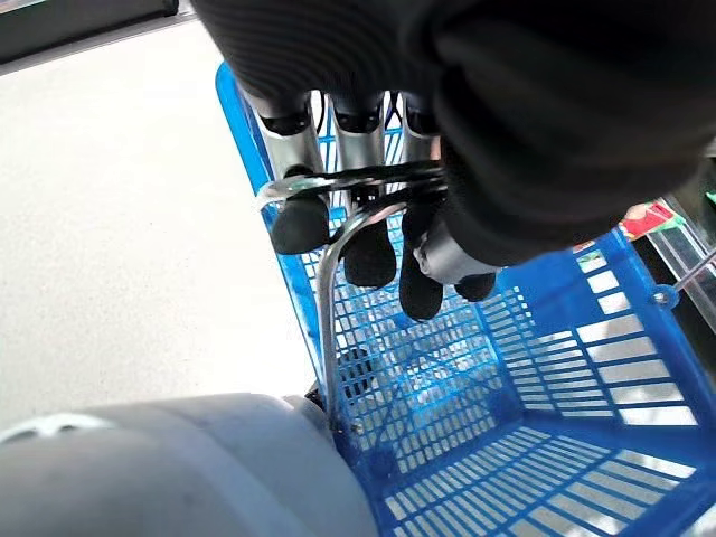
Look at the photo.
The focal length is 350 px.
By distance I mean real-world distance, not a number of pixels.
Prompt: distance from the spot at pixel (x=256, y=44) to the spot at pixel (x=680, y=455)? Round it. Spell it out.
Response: fifteen inches

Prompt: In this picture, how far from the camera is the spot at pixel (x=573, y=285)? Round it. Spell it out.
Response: fourteen inches

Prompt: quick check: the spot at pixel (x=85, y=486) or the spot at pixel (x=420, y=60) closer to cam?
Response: the spot at pixel (x=420, y=60)

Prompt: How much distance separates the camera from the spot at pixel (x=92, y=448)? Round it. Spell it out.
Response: four inches

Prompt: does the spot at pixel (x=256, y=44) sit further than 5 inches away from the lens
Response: no

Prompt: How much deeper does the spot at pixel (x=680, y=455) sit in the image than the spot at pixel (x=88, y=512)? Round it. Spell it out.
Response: eight inches

